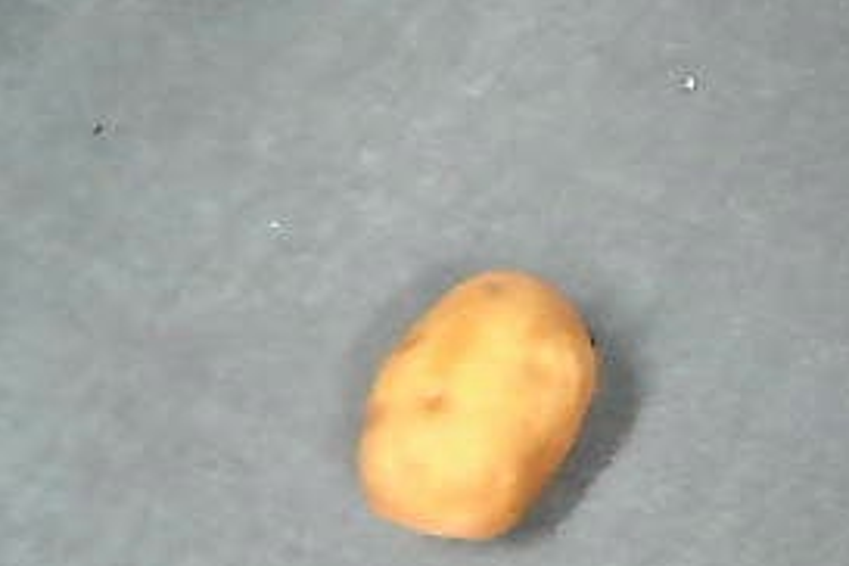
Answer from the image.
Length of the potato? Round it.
About 0.09 metres
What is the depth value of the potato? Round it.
About 0.41 metres
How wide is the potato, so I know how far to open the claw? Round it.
About 0.06 metres
